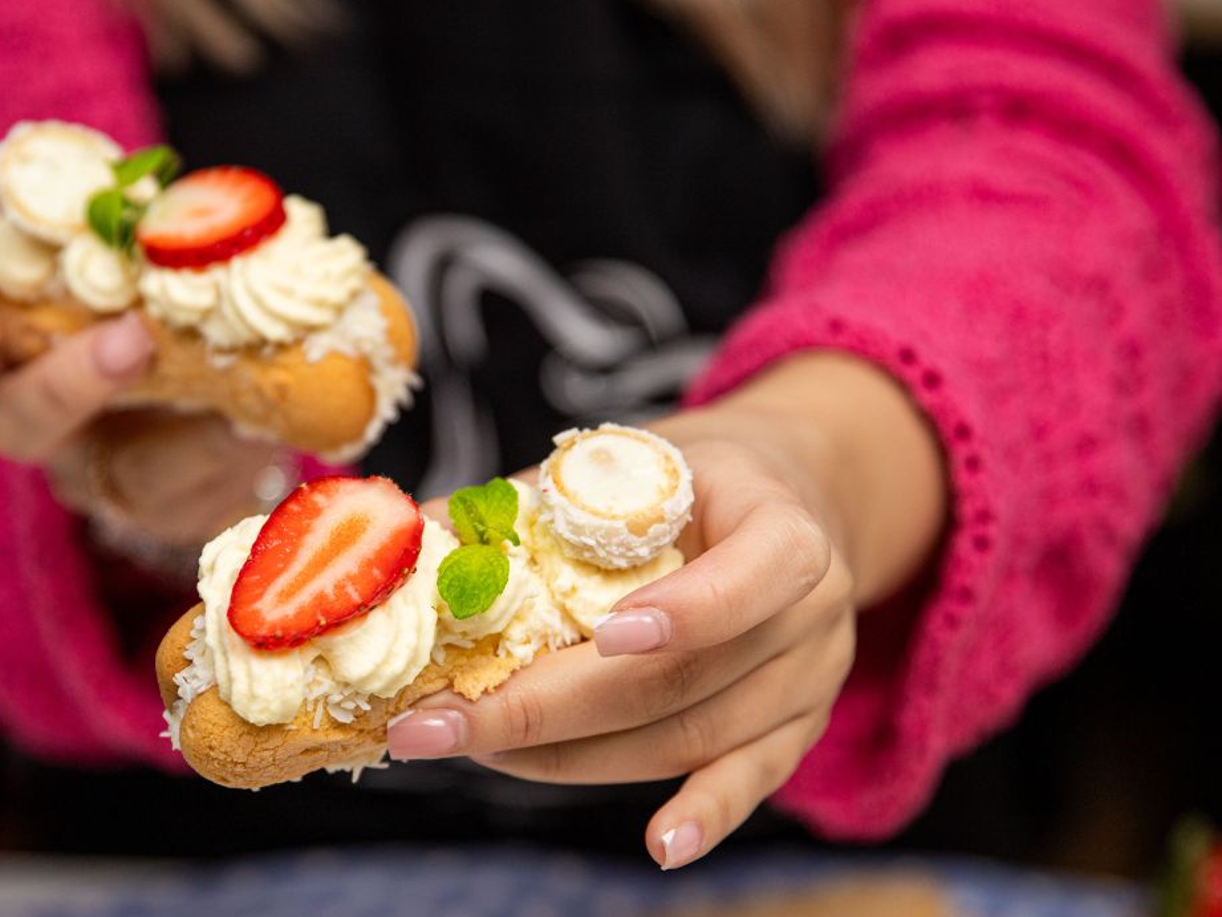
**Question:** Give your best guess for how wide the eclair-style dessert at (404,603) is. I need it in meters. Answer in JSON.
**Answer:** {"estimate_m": 0.046}

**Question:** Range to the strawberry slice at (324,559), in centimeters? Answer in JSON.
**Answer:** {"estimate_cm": 43.9}

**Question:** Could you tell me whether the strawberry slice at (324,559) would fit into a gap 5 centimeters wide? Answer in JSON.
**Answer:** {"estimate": true}

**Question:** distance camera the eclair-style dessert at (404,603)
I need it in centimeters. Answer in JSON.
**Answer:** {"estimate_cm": 45.2}

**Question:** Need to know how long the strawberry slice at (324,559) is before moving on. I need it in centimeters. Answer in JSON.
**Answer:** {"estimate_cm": 3.9}

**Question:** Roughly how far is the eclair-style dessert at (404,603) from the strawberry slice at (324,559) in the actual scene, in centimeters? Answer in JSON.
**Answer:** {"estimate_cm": 2.1}

